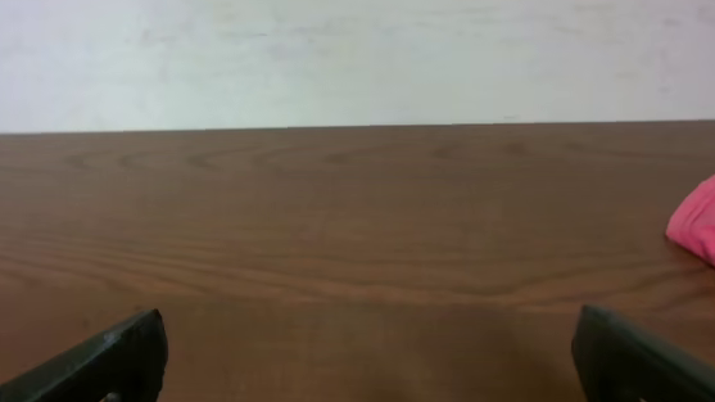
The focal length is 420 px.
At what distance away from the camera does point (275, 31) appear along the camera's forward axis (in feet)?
1.850

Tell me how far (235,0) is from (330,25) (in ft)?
0.433

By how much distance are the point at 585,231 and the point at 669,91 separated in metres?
0.299

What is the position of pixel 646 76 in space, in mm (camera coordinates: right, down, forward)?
(371, -160, 518)

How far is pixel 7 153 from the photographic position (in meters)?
0.652

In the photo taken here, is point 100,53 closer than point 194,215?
No

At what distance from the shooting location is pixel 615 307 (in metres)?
0.302

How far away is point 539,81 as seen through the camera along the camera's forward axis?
0.543m

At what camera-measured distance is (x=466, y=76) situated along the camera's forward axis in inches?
21.85

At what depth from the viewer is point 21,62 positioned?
654 millimetres

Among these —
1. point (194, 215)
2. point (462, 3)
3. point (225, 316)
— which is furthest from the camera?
point (462, 3)

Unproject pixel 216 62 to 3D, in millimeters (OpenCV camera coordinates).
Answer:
(-204, -202, 602)

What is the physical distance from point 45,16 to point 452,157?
62.3cm

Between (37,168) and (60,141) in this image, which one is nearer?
(37,168)

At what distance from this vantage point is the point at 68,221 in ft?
1.532

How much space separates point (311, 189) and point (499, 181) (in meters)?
0.213

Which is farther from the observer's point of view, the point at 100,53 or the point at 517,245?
the point at 100,53

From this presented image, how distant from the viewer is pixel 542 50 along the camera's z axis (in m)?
0.522

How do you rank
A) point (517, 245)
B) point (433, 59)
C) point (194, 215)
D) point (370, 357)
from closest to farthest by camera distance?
point (370, 357)
point (517, 245)
point (194, 215)
point (433, 59)

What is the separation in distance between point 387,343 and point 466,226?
15.3 cm

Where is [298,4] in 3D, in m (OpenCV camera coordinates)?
(-0.077, -0.258, 0.541)

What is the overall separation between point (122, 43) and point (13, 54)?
0.196 m

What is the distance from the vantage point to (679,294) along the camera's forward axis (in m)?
0.305
